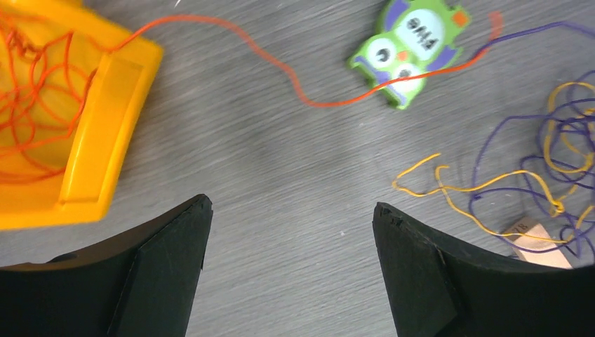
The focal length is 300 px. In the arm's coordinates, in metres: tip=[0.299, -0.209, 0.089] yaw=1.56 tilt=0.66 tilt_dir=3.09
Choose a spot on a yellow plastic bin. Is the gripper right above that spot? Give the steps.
Yellow plastic bin: pixel (62, 199)
Going straight down, the gripper lands at: (288, 172)
Gap right in the image ≈ -0.134 m
Gap up in the image ≈ -0.005 m
Image right, in the arm's axes = (cos(yaw), sin(yaw)) = (cos(1.56), sin(1.56)) = (0.011, 1.000)
Image up, in the arm's axes = (-sin(yaw), cos(yaw)) = (-1.000, 0.011)
Move = gap right × image right + gap up × image up = -0.134 × (0.011, 1.000) + (-0.005) × (-1.000, 0.011) = (0.004, -0.134) m
Target = tip + move = (0.299, -0.209) + (0.004, -0.134) = (0.303, -0.343) m
Length of the move = √(0.004² + (-0.134)²) = 0.134 m
Lined up (within 0.02 m)? 0.134 ≥ 0.02, so no
